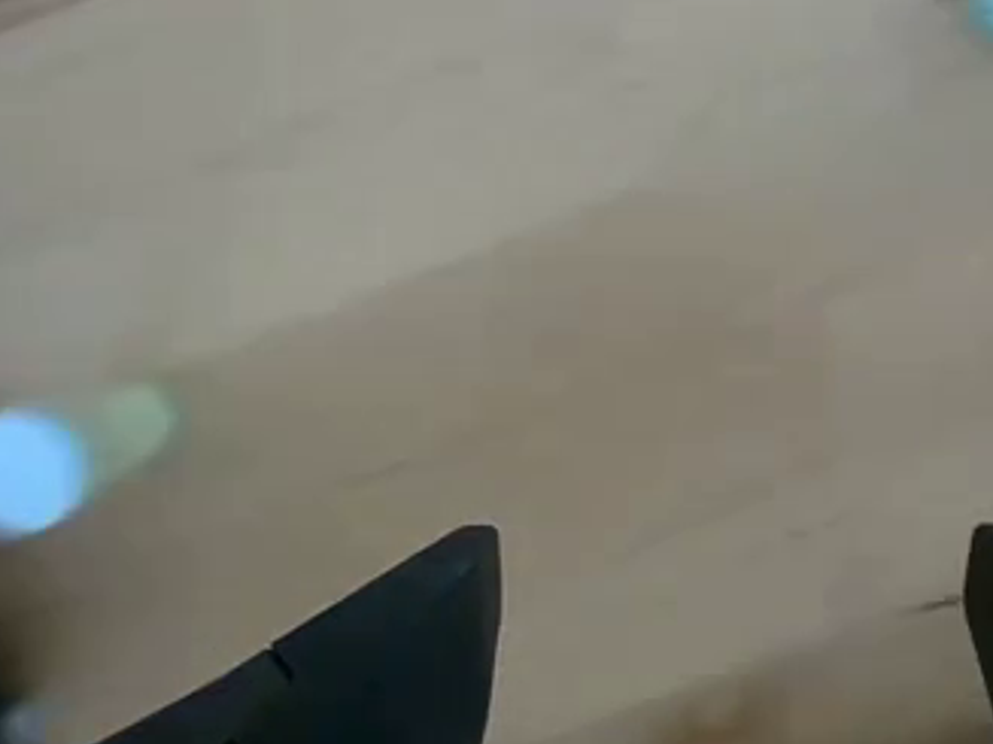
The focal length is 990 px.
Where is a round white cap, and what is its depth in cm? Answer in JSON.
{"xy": [16, 457], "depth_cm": 21.4}
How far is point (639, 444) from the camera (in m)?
0.283
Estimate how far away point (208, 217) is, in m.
0.266
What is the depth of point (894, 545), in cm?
29.3
